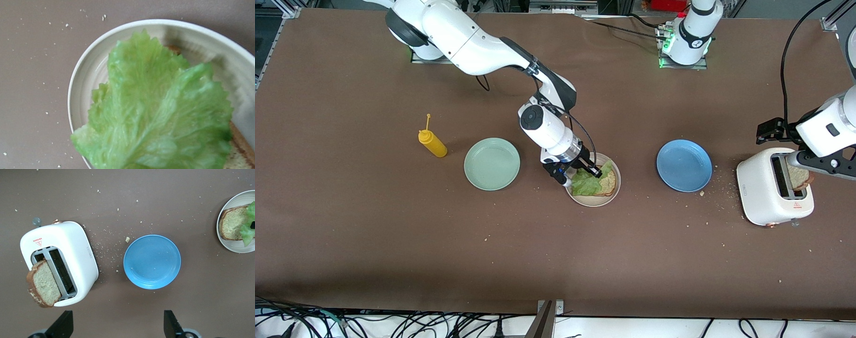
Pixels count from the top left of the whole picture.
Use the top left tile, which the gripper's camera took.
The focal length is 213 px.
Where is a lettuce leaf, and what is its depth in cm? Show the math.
Pixel: (157, 125)
Edges: (92, 91), (227, 155)
Apparent size = sqrt((227 - 92)**2 + (155 - 91)**2) = 149 px
Physical size ~ 10.2 cm
Distance = focal length * physical size / apparent size = 213 * 10.2 / 149 = 14.6 cm
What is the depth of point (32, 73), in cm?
27.1
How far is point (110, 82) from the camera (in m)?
0.136
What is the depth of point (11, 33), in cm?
25.9
